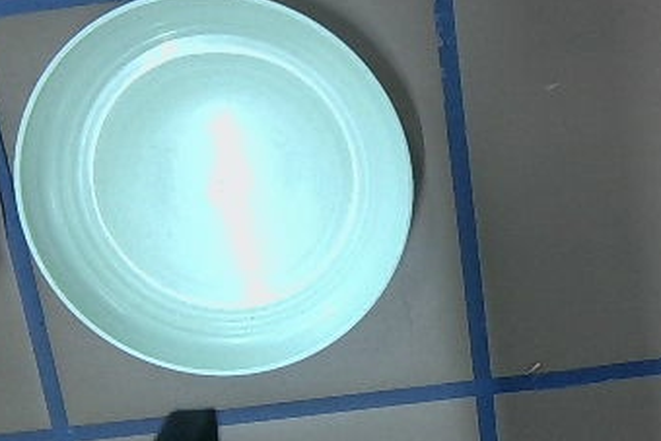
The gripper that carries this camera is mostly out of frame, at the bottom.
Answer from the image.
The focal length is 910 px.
Which way is the plate near (212,183) from the fingertips, left or right, and how far?
(A) 0.129 m to the left
(B) 0.129 m to the right
A
How far ahead of the fingertips is the plate near (212,183), measured along the gripper's pointing direction?
(A) 0.314 m
(B) 0.177 m
A
